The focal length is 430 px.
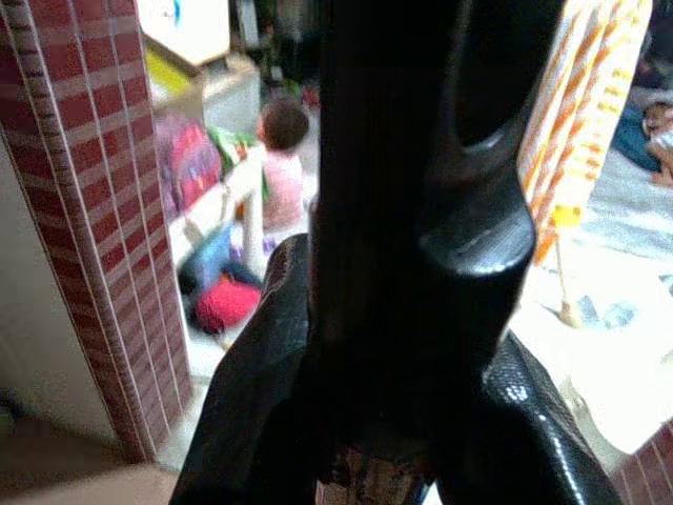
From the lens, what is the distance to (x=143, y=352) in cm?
68.4

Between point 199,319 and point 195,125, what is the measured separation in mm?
454

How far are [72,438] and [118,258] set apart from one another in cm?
48.9

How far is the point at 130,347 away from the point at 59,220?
235mm

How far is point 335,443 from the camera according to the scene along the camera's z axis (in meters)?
0.066

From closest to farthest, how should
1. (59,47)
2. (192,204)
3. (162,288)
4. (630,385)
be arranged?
(59,47) → (162,288) → (192,204) → (630,385)

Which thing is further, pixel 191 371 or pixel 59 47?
pixel 191 371

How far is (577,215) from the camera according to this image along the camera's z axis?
1.009 metres

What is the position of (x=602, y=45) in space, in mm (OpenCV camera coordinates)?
(461, -360, 744)

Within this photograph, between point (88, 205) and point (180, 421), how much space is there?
0.532 metres

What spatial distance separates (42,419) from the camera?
846 mm

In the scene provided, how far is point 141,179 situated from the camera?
0.586 metres

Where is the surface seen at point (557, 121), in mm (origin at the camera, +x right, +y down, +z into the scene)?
(404, -240, 784)

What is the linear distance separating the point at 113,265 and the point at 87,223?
7.9 cm

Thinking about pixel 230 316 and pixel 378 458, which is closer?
pixel 378 458

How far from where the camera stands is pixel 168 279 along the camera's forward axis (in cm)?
71.3

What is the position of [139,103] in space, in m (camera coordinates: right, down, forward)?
(-0.259, -0.191, 0.550)

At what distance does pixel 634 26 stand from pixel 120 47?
2.710ft

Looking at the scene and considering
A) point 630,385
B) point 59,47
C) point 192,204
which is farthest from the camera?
point 630,385

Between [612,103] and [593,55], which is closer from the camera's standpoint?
[593,55]

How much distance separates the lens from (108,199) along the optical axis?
0.533 m

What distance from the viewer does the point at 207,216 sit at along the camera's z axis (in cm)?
88.4

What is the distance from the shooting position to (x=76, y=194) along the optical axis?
0.482m
